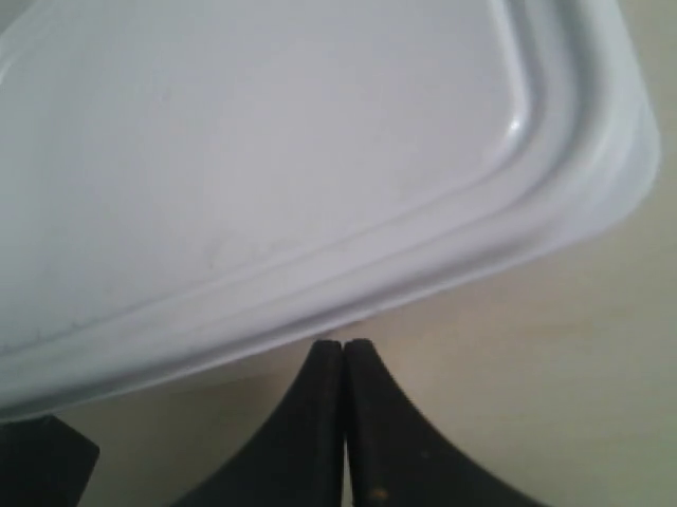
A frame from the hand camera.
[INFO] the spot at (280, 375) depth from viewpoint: 0.181 m
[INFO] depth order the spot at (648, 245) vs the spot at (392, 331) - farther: the spot at (392, 331)
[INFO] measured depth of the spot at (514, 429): 0.141 m
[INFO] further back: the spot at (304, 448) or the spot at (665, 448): the spot at (665, 448)
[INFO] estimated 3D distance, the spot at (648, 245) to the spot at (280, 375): 0.119 m
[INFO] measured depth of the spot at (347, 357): 0.106 m
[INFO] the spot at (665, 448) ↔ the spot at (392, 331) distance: 0.075 m
